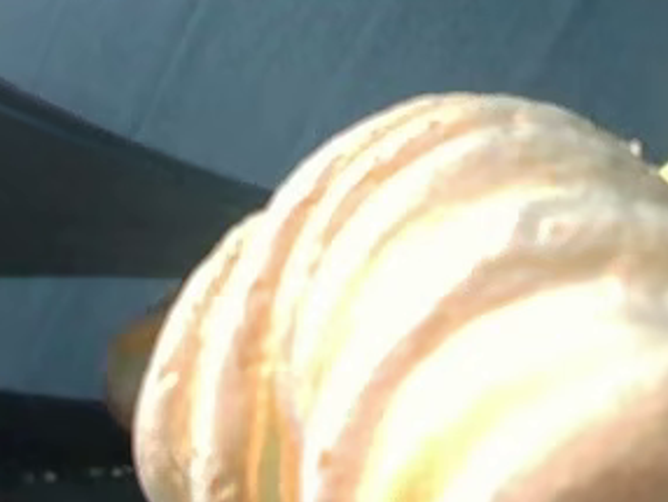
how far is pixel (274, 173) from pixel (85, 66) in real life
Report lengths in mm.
I'd say 140 millimetres.
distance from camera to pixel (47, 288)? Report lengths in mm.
It's 578 millimetres away.
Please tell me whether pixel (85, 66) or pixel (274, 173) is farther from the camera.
Pixel (85, 66).
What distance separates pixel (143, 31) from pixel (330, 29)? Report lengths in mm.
They're about 108 millimetres apart.
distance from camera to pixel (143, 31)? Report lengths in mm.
584 millimetres or so.
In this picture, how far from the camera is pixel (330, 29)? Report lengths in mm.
508 millimetres, roughly.
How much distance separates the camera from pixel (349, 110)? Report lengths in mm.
Its depth is about 486 millimetres.
